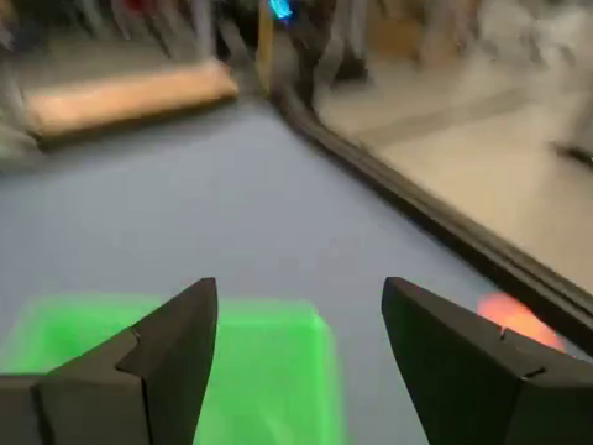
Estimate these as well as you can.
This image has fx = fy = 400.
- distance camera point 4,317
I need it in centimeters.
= 25.4
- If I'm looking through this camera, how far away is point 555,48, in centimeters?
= 352.3
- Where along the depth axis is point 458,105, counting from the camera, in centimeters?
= 261.2
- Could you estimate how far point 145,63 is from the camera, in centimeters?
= 282.6
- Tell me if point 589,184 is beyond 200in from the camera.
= No
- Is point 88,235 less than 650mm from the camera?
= Yes
